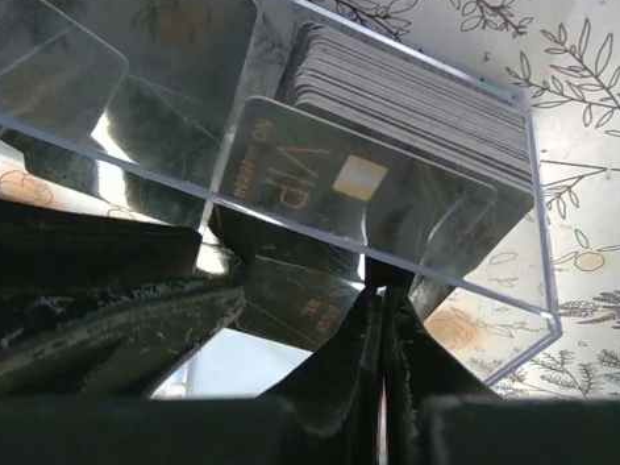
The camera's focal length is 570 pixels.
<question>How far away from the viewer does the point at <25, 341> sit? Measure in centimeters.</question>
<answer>9.5 cm</answer>
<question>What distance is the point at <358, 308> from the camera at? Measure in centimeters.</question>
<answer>12.7 cm</answer>
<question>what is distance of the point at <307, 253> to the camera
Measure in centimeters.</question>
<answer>15.0 cm</answer>
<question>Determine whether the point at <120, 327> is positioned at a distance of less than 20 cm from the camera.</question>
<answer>yes</answer>
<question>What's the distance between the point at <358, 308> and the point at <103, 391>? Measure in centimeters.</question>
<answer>5.5 cm</answer>
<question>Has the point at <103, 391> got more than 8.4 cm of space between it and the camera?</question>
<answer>yes</answer>
